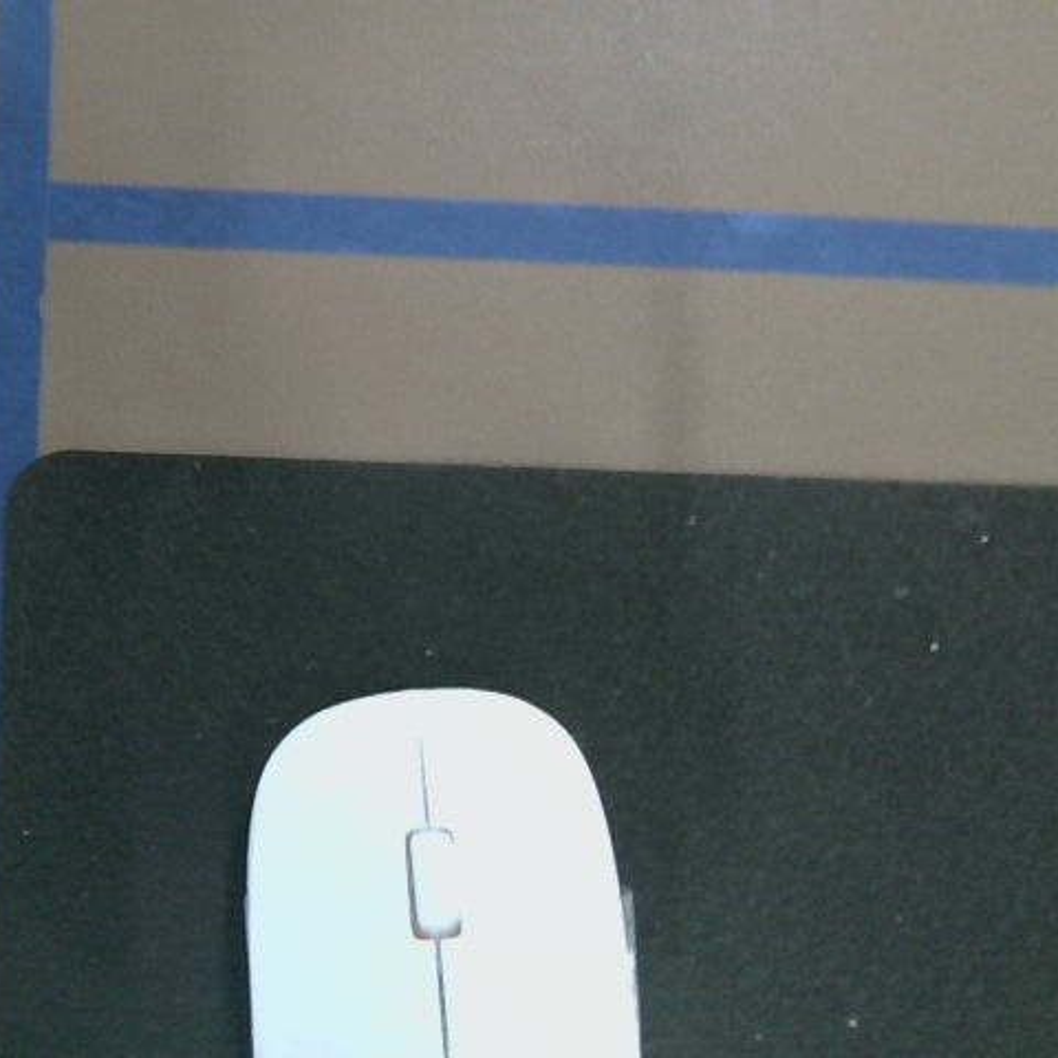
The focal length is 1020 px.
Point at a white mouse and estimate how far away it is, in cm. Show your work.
Position in the image: (433, 909)
Edges: (247, 873), (616, 873)
Apparent size = 616 - 247 = 369 px
True size ~ 5.9 cm
Depth = focal length * true size / apparent size = 1020 * 5.9 / 369 = 16.3 cm
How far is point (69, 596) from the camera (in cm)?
18.1
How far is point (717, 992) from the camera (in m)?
0.18
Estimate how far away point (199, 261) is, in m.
0.18
